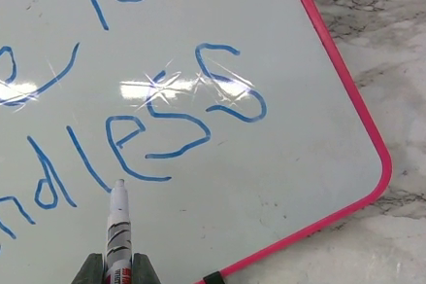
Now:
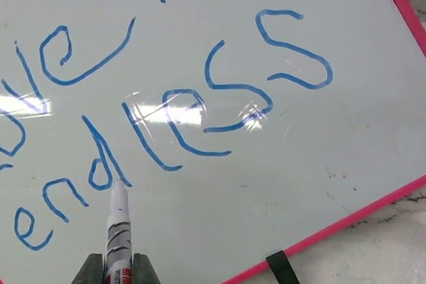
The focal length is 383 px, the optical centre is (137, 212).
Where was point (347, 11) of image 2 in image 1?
[278, 50]
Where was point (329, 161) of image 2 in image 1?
[262, 189]
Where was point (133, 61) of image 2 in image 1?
[77, 86]
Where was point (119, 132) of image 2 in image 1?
[64, 154]
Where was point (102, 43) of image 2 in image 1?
[46, 66]
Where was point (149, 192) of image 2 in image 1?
[94, 213]
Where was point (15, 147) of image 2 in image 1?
out of view
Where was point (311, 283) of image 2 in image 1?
out of view
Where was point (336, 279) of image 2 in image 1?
out of view
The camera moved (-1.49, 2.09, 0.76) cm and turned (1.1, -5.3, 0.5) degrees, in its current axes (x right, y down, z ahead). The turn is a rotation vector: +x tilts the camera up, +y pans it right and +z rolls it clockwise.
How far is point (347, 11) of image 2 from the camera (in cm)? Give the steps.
Match in image 1: (278, 50)
Lens distortion: small
Without the rotation = (278, 50) rotated by (-1.1, 5.3, -0.5) degrees = (317, 51)
Disparity in y = 51 - 11 = 40 px
Pixels from centre = 51 - 212 = -161 px
Depth = (focal length · move down - pixels from centre · move ahead) / disparity = (383 · 2.09 - (-161) · 0.76) / 40 = (800.47 - (-122.36)) / 40 = 922.83 / 40 = 23.1 cm
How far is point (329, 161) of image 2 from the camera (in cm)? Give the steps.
Match in image 1: (262, 189)
Lens distortion: small
Without the rotation = (262, 189) rotated by (-1.1, 5.3, -0.5) degrees = (302, 194)
Disparity in y = 194 - 161 = 33 px
Pixels from centre = 194 - 212 = -18 px
Depth = (focal length · move down - pixels from centre · move ahead) / disparity = (383 · 2.09 - (-18) · 0.76) / 33 = (800.47 - (-13.68)) / 33 = 814.15 / 33 = 24.7 cm
